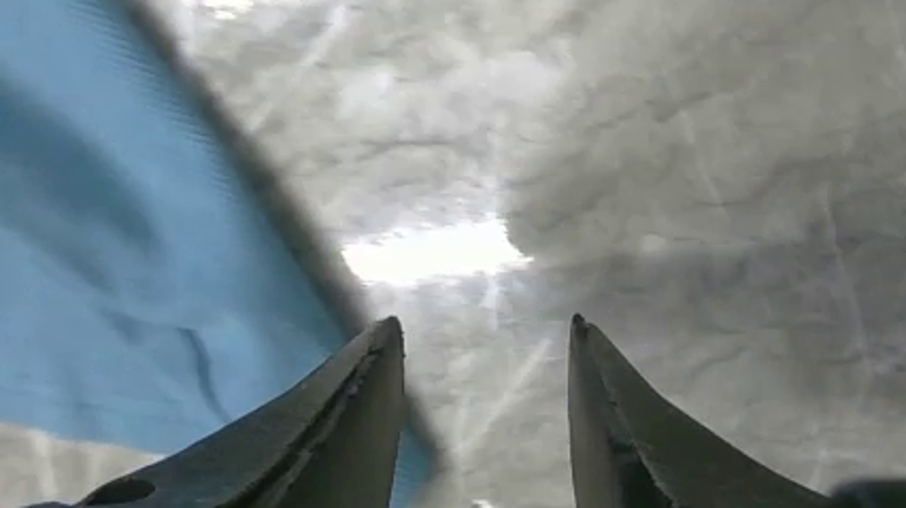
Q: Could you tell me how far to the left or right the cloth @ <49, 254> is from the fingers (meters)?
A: 0.111 to the left
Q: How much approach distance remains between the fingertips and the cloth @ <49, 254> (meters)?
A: 0.048
